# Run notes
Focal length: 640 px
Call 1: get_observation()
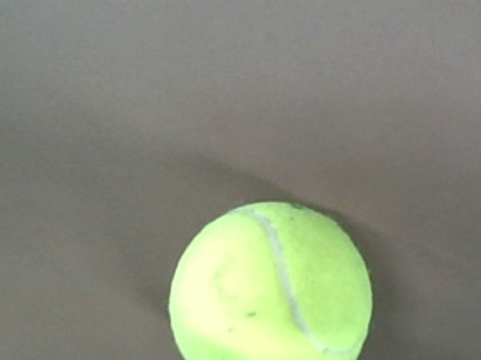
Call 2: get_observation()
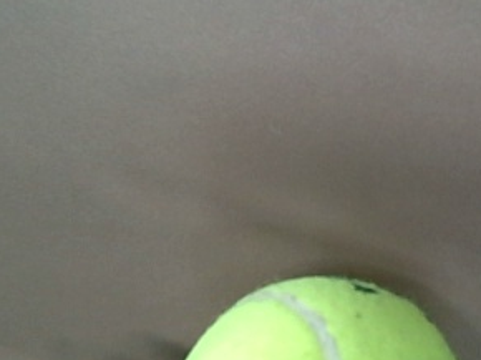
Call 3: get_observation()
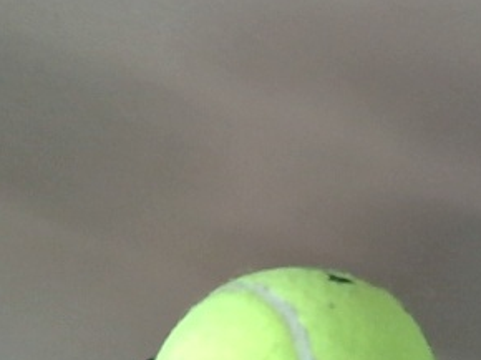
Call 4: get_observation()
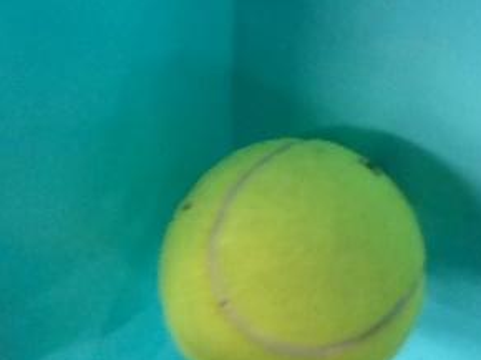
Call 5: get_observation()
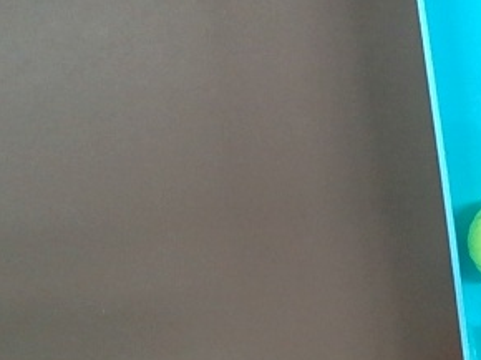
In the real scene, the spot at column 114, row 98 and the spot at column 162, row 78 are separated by 42 mm, point to point.
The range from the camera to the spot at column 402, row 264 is 514 mm.
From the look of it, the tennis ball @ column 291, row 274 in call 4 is 144 mm from the camera.
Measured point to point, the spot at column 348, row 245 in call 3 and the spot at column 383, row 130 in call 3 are 48 mm apart.
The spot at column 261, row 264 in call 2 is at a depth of 162 mm.
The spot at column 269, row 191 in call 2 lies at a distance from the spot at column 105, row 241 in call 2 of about 44 mm.
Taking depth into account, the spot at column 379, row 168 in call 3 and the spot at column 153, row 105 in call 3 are 84 mm apart.
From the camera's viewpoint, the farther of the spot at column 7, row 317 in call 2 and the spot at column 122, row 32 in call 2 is the spot at column 7, row 317 in call 2.
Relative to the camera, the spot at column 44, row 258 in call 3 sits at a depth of 265 mm.
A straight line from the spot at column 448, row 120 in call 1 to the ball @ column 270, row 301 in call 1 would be 92 mm long.
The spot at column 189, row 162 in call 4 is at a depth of 183 mm.
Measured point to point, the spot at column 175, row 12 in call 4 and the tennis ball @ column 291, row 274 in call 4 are 66 mm apart.
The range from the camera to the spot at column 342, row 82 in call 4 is 162 mm.
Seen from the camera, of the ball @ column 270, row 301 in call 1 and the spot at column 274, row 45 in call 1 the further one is the spot at column 274, row 45 in call 1.
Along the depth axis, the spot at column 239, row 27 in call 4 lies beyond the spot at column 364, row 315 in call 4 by 27 mm.
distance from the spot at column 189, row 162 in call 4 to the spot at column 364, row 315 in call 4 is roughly 68 mm
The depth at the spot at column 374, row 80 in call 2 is 145 mm.
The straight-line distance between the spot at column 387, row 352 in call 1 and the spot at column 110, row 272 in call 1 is 110 mm.
